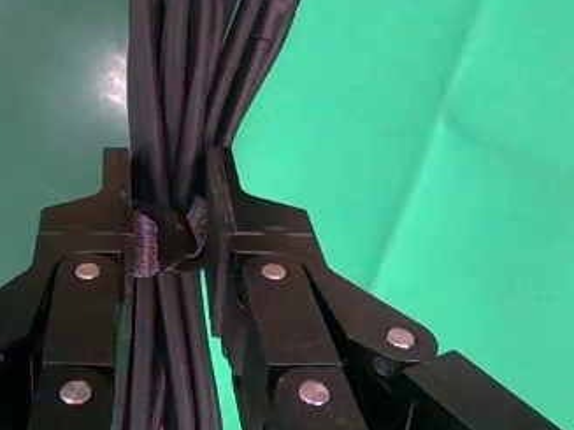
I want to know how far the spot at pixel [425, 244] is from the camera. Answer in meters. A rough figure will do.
0.33 meters.
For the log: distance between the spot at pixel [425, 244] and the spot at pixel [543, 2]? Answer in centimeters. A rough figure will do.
10 centimeters.
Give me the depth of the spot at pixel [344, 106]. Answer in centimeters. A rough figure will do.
33 centimeters.
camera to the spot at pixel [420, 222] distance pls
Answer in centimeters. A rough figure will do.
33 centimeters.
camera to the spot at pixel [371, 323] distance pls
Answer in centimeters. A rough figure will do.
12 centimeters.
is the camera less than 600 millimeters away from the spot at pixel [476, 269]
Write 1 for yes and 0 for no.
1
